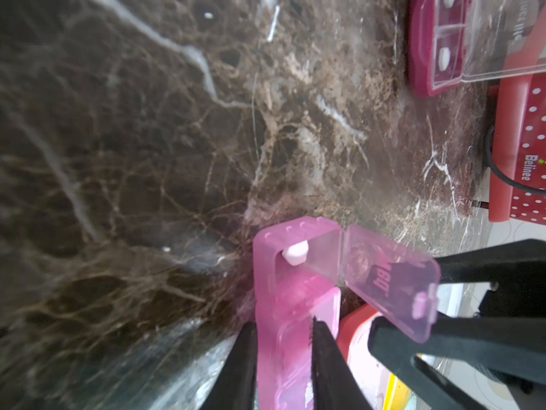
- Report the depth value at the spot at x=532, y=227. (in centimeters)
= 52.6
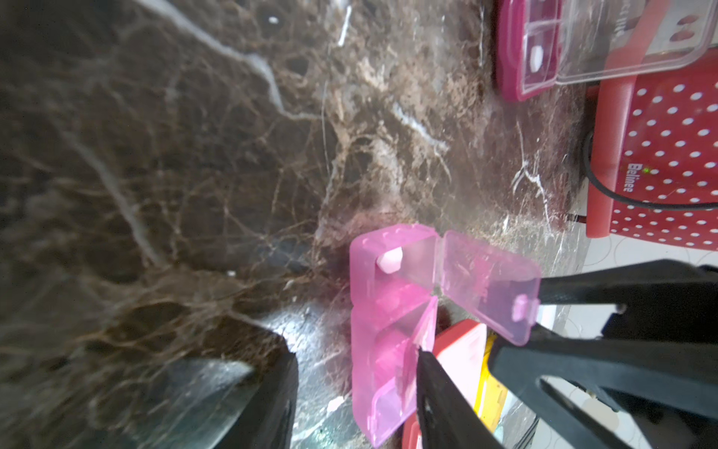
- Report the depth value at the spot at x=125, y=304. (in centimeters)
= 6.2
